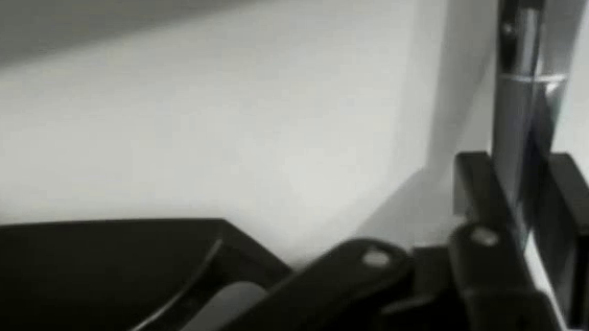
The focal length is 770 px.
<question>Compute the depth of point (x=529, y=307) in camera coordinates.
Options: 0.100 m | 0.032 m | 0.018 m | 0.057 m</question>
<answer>0.100 m</answer>
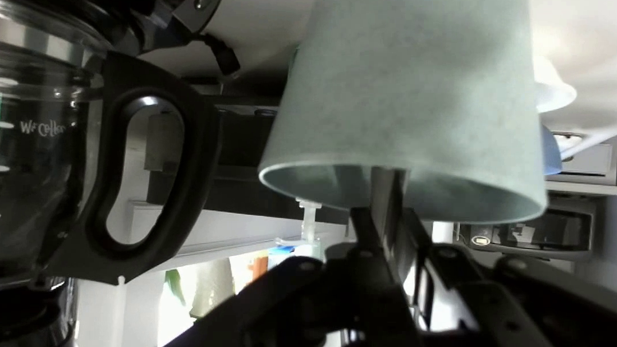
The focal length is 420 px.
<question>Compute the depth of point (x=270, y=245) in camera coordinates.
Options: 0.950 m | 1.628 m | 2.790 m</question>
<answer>0.950 m</answer>
